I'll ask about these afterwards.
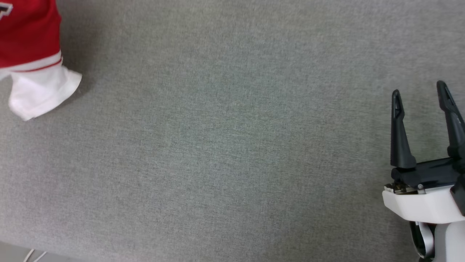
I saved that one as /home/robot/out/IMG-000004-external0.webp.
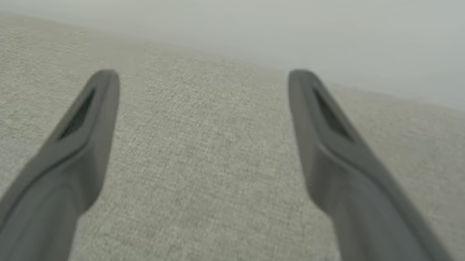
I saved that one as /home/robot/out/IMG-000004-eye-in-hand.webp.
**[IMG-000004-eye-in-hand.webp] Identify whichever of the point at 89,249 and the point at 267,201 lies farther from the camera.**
The point at 267,201

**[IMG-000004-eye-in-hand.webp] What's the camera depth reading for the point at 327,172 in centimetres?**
8.4 centimetres

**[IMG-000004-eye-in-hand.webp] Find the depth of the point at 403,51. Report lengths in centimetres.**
47.6 centimetres

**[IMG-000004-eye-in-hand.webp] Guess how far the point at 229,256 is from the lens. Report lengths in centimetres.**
18.5 centimetres

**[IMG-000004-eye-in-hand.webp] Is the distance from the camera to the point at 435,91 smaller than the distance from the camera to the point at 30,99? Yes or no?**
No

